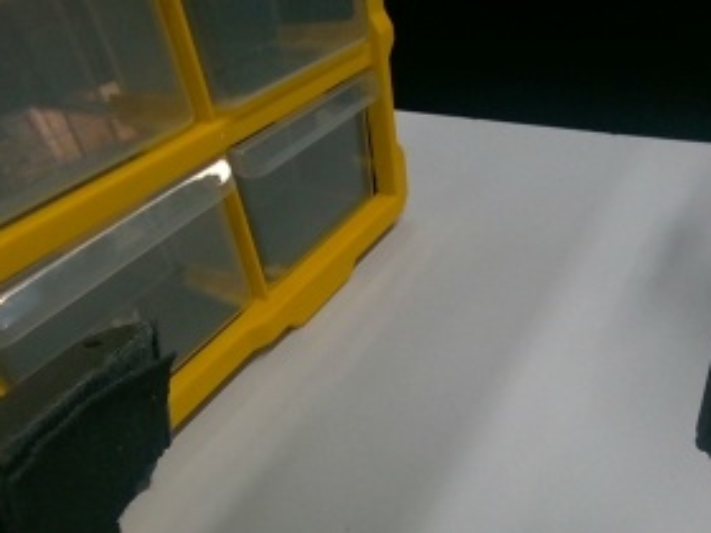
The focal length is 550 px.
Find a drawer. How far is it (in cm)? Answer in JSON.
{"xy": [153, 272], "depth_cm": 23.2}
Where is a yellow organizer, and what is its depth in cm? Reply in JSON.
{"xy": [123, 158], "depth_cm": 20.4}
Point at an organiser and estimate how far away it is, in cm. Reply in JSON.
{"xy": [13, 95], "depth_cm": 17.0}
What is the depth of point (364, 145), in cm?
34.1
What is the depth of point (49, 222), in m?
0.180
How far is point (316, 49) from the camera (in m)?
0.273
